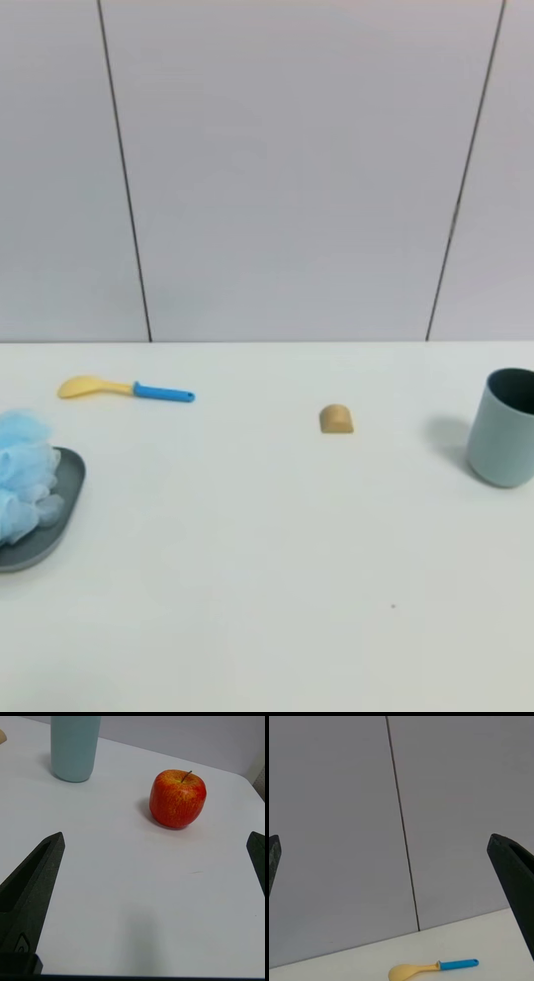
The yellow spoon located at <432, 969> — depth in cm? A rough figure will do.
57 cm

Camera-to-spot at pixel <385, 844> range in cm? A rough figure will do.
56 cm

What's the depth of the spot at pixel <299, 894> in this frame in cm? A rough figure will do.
56 cm

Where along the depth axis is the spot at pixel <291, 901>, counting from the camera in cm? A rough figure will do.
56 cm

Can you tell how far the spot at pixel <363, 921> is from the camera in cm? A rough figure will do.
63 cm

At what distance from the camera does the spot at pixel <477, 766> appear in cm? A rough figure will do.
54 cm

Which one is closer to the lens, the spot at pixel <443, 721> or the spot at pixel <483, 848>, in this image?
The spot at pixel <443, 721>

